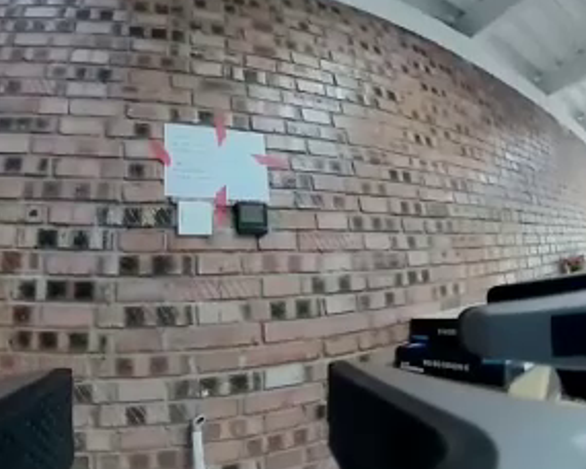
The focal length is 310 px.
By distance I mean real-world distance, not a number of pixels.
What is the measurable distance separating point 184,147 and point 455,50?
176.5cm

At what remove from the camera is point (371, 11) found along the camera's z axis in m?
1.345

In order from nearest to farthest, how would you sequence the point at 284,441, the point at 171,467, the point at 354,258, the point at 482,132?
the point at 171,467 < the point at 284,441 < the point at 354,258 < the point at 482,132

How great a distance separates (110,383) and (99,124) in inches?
25.77

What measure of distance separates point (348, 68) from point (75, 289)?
3.938ft

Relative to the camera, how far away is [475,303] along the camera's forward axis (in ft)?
4.192

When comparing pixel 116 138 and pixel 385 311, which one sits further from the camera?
pixel 385 311

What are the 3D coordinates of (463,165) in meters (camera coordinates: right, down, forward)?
(0.789, -0.298, 1.407)

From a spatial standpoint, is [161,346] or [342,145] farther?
[342,145]

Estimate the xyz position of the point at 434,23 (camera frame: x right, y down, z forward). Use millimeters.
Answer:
(907, -1200, 1645)

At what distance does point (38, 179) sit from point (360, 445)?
814 millimetres

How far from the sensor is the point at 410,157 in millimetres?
1217

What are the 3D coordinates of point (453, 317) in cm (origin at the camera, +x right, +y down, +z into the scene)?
(48.8, 24.7, 93.8)

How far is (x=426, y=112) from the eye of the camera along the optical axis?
134.7 centimetres

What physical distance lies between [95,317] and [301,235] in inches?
23.02

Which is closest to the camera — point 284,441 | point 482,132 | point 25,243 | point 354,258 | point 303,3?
point 25,243

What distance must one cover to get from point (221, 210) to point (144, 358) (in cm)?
41.6

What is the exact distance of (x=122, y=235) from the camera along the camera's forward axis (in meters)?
0.660

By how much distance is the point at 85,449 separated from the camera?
0.534 metres

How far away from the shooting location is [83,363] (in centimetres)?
56.9

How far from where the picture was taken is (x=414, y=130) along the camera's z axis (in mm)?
1268

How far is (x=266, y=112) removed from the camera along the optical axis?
3.035 ft

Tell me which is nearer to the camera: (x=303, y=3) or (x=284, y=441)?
(x=284, y=441)
